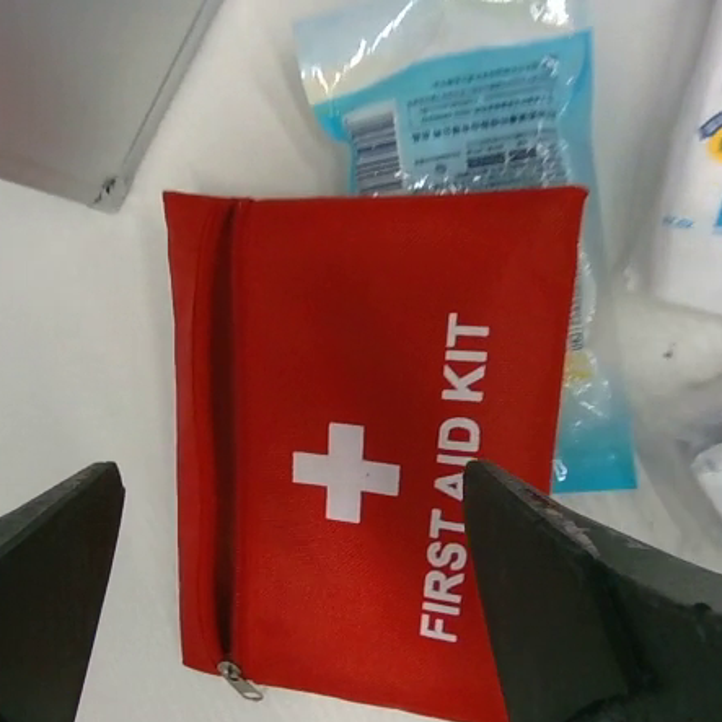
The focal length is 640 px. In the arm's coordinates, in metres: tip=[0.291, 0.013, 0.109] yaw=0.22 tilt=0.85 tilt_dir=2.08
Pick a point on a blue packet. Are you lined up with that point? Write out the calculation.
Blue packet: at (449, 96)
Where the gripper would land if it went straight down: (348, 434)
Gap right in the image ~ 0.031 m
Gap up in the image ~ 0.109 m
Image right, in the arm's axes = (cos(yaw), sin(yaw)) = (cos(0.22), sin(0.22)) = (0.976, 0.218)
Image up, in the arm's axes = (-sin(yaw), cos(yaw)) = (-0.218, 0.976)
Move = gap right * image right + gap up * image up = 0.031 * (0.976, 0.218) + 0.109 * (-0.218, 0.976) = (0.006, 0.113) m
Target = tip + move = (0.291, 0.013) + (0.006, 0.113) = (0.297, 0.126) m
Distance to move = sqrt(0.006**2 + 0.113**2) = 0.113 m
Lined up (within 0.02 m)? 0.113 >= 0.02, so no
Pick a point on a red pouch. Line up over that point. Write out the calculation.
Red pouch: at (370, 343)
Where the gripper would land if it went straight down: (348, 434)
Gap right in the image ~ 0.009 m
Gap up in the image ~ 0.030 m
Image right, in the arm's axes = (cos(yaw), sin(yaw)) = (cos(0.22), sin(0.22)) = (0.976, 0.218)
Image up, in the arm's axes = (-sin(yaw), cos(yaw)) = (-0.218, 0.976)
Move = gap right * image right + gap up * image up = 0.009 * (0.976, 0.218) + 0.030 * (-0.218, 0.976) = (0.002, 0.031) m
Target = tip + move = (0.291, 0.013) + (0.002, 0.031) = (0.293, 0.044) m
Distance to move = sqrt(0.002**2 + 0.031**2) = 0.031 m
Lined up already (within 0.02 m)? 0.031 >= 0.02, so no
